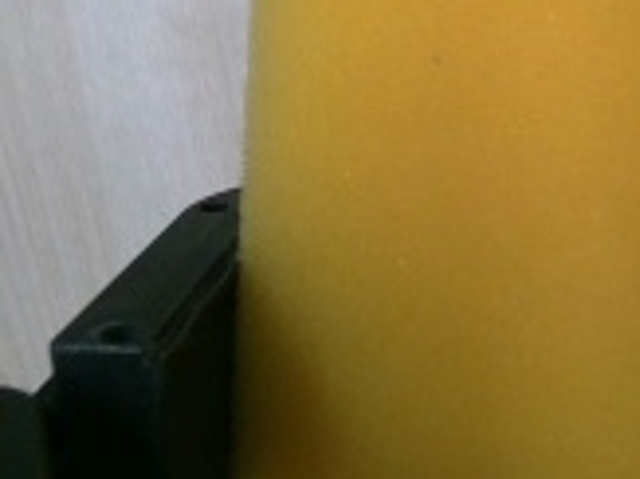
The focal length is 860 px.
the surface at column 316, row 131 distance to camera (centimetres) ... 7
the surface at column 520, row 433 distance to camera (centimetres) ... 6
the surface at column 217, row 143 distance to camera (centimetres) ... 18
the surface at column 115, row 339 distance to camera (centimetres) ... 7
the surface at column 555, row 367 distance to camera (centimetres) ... 6
